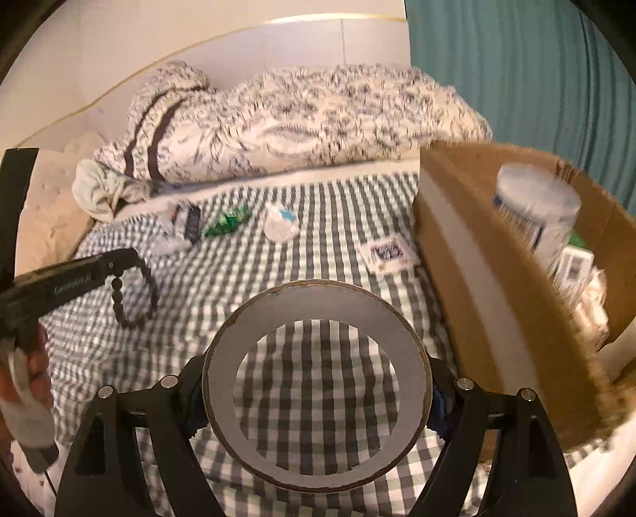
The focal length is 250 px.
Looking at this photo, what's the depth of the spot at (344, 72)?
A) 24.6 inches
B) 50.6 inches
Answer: A) 24.6 inches
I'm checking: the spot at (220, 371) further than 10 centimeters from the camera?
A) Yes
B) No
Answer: B) No
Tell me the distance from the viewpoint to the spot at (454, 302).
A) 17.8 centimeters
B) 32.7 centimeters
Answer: A) 17.8 centimeters
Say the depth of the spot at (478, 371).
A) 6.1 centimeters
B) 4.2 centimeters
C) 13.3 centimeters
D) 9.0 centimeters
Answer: C) 13.3 centimeters
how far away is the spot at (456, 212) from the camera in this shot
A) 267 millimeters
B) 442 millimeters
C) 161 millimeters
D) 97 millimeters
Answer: C) 161 millimeters
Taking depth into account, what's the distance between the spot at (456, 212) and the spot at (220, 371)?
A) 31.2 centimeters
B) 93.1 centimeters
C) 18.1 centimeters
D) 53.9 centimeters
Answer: C) 18.1 centimeters
